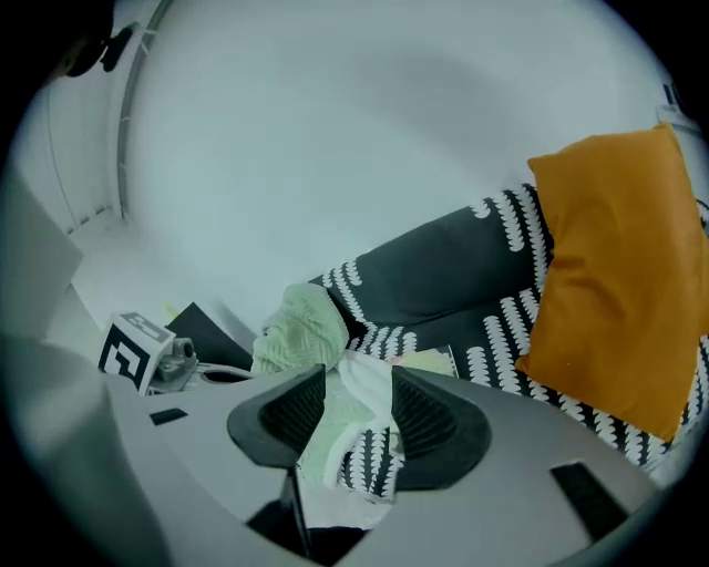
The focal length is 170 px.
[INFO] the distant white cloth at 366,382 distance from point 417,238 (mm): 472
[INFO] distance between point 349,352 and point 365,153 (mm): 693
[INFO] depth reading for the distant white cloth at 366,382 (mm): 468
[INFO] the book at 427,359 distance from viewpoint (mm): 405
[INFO] point 417,238 z-depth (mm): 497
[INFO] point 482,240 distance from lens (mm): 403
[INFO] point 365,153 z distance from camera (mm): 425
